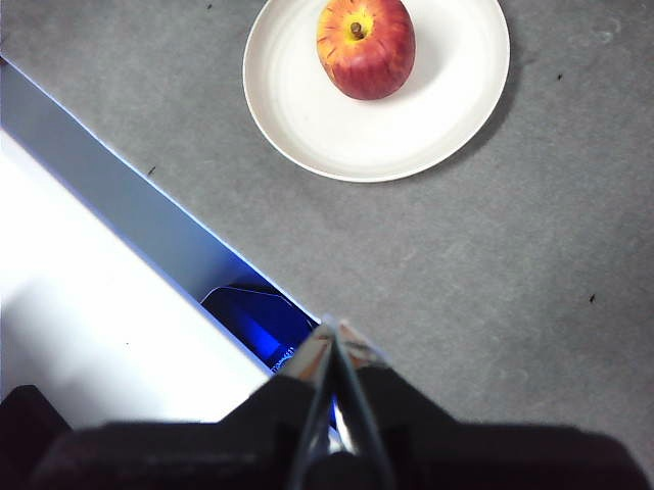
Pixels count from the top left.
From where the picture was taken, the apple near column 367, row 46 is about 31 cm away.
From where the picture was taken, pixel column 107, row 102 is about 41 cm away.
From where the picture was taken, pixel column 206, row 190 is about 37 cm away.
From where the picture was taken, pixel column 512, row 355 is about 31 cm away.
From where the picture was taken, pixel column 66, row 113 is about 42 cm away.
